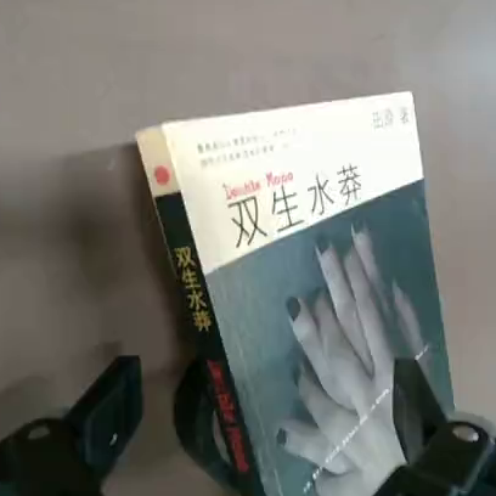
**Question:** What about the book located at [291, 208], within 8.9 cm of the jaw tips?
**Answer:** Yes.

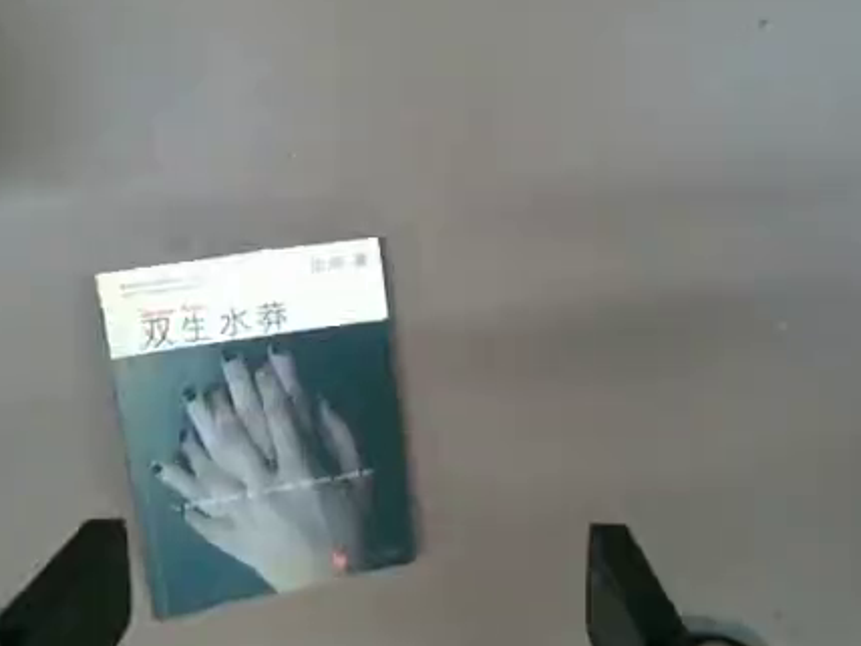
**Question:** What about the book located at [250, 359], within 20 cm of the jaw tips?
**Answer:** No.

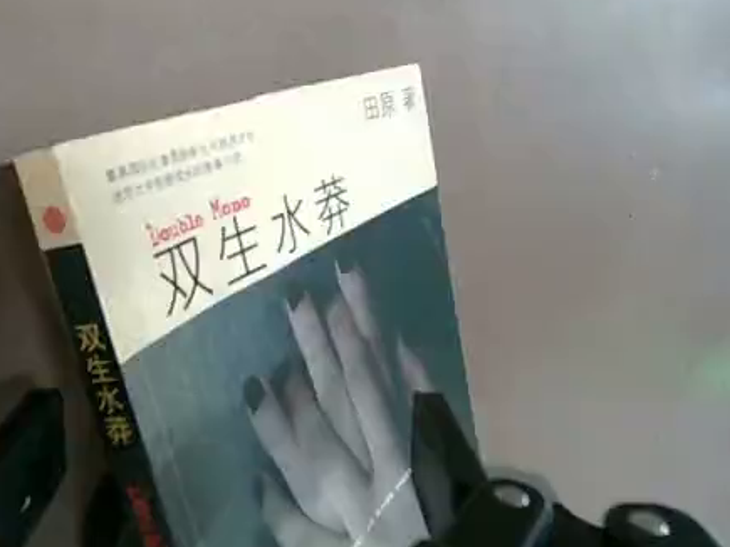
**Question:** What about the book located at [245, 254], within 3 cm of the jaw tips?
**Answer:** No.

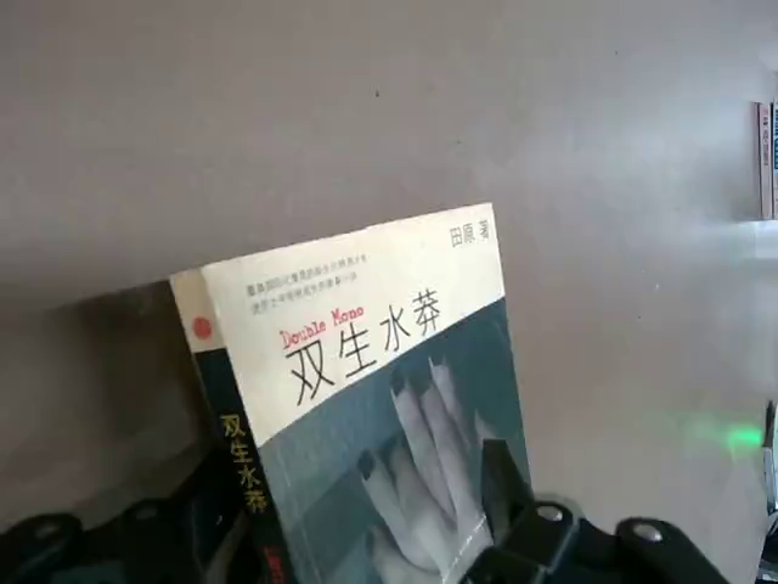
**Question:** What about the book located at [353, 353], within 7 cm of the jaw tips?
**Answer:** Yes.

